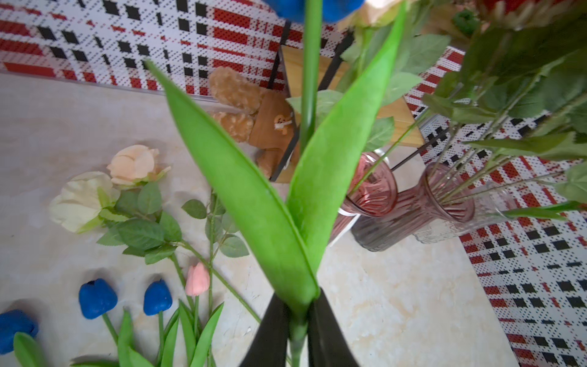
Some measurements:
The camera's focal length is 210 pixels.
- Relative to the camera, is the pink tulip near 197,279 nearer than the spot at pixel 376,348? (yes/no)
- Yes
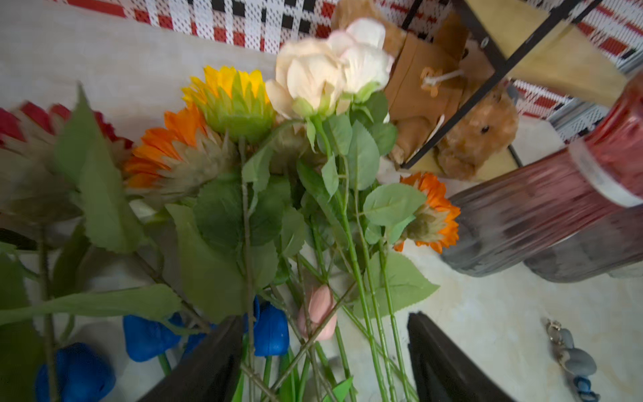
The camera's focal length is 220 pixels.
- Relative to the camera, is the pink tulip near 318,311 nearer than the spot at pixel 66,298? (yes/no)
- No
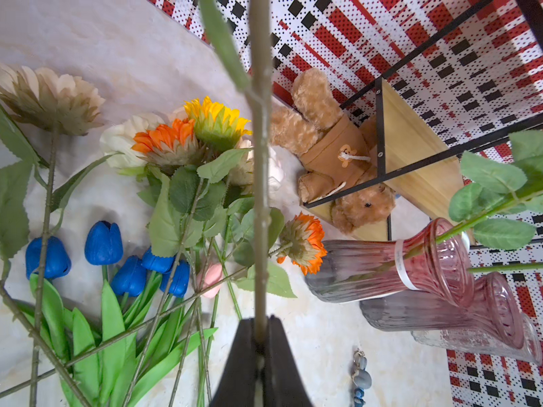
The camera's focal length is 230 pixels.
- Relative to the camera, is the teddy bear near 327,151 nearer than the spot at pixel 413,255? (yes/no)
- No
